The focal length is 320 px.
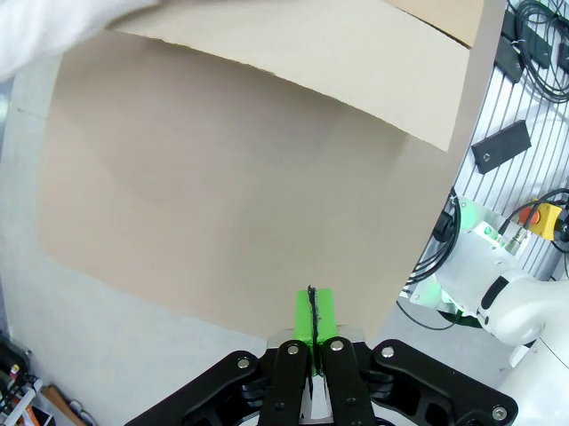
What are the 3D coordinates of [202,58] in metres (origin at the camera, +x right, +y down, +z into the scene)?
(-0.100, -0.199, 0.363)

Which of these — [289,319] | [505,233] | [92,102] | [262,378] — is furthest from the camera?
[505,233]

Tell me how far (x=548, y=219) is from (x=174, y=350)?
165.4 centimetres

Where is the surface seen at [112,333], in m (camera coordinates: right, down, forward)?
(-0.919, 0.636, 1.501)

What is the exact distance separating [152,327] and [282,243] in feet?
4.401

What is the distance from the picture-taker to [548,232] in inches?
19.75

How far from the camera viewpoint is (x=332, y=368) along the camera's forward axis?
0.301ft

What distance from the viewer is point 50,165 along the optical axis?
15.79 inches

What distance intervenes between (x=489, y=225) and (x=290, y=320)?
0.434m

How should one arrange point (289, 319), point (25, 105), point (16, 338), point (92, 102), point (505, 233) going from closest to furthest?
point (92, 102)
point (289, 319)
point (505, 233)
point (25, 105)
point (16, 338)

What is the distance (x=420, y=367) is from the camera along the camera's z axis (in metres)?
0.088

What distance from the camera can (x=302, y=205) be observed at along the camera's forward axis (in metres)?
0.419

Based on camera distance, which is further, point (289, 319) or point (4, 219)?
point (4, 219)

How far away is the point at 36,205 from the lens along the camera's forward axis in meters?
1.316

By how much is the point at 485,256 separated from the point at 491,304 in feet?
0.353

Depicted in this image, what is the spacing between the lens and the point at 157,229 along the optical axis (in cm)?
43.0

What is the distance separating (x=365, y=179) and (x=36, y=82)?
163.3 cm

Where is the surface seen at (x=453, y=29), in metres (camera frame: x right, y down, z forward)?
(0.176, -0.191, 0.257)

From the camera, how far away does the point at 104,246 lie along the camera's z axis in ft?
1.439

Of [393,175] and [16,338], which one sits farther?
[16,338]

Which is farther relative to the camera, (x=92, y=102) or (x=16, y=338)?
(x=16, y=338)

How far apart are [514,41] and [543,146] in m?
0.240

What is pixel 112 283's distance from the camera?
46.0 centimetres
